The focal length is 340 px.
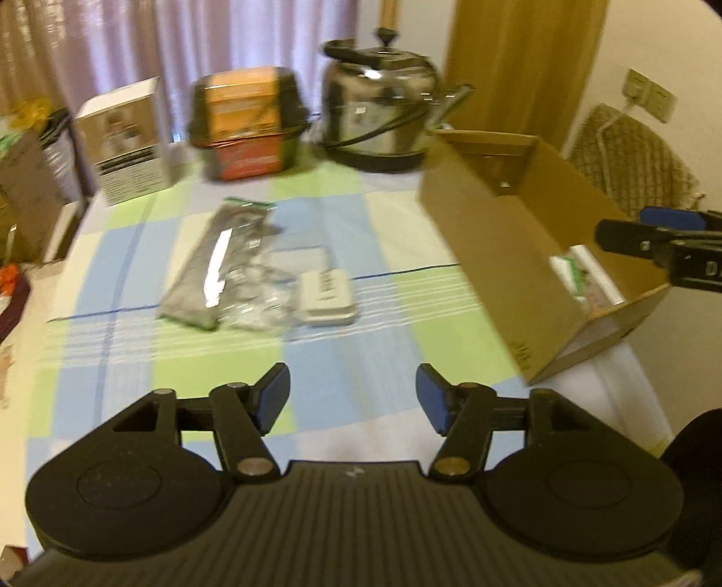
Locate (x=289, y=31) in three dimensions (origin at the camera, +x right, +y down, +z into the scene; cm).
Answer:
(-27.8, -110.4, 111.1)

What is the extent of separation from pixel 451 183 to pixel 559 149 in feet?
2.645

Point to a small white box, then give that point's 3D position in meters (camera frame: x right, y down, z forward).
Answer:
(326, 296), at (-0.030, 0.008, 0.361)

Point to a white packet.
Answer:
(582, 270)

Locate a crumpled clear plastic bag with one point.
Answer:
(266, 294)

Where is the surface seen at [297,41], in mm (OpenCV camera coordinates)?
(-249, -1080, 1162)

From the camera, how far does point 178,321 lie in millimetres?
356

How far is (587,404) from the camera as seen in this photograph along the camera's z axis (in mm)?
313

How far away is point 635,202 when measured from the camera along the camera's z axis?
615 mm

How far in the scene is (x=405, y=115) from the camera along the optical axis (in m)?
0.492

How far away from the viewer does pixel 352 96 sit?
484 millimetres

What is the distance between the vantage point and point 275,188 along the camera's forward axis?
1.721 ft

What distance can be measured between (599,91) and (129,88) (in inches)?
45.87

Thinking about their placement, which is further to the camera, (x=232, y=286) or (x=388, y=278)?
(x=388, y=278)

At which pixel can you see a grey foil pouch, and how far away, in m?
[211, 267], 0.357 m

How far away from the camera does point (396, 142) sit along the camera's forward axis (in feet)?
1.738

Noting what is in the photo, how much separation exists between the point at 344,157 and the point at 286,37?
1060 millimetres

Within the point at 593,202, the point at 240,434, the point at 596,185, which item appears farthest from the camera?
the point at 596,185

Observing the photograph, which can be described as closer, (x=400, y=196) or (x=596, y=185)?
(x=400, y=196)

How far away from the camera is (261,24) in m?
1.056

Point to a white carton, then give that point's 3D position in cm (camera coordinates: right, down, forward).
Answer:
(126, 140), at (-36.5, -23.8, 40.8)

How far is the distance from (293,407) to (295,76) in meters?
0.469

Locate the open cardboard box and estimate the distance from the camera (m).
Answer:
[505,252], 0.332 m
